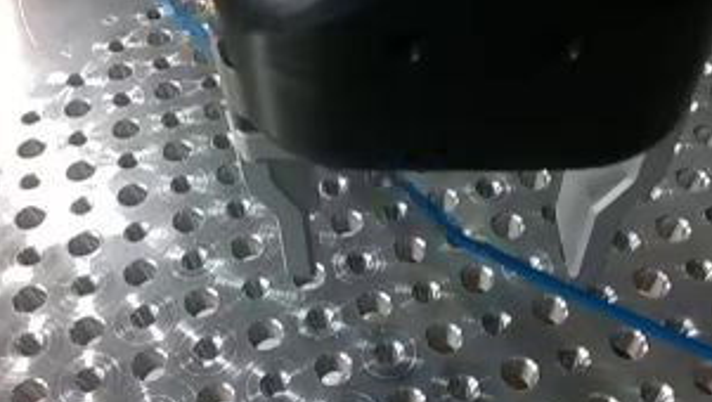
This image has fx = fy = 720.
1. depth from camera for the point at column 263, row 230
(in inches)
8.0 in.
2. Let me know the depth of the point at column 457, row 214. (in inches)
7.9 in.
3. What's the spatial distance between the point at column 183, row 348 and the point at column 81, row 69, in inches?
4.7 in.
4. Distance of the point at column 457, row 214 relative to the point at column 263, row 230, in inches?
2.2 in.
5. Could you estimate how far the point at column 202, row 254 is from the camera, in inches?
7.8 in.
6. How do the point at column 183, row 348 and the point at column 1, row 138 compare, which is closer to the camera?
The point at column 183, row 348.
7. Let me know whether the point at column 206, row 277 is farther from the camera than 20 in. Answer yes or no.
No.
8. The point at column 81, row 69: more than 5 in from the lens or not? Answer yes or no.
Yes.
